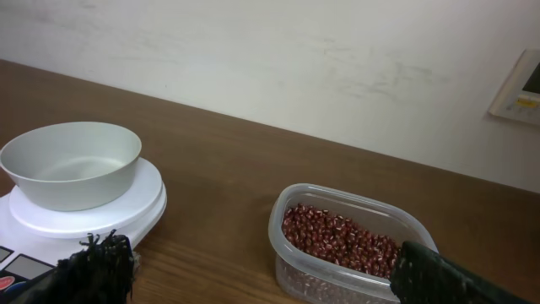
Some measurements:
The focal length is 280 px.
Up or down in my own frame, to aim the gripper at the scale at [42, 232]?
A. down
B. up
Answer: A
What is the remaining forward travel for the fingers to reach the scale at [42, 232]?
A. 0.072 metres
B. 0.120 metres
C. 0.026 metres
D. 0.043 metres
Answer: B
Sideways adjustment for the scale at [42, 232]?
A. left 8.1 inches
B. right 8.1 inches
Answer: A
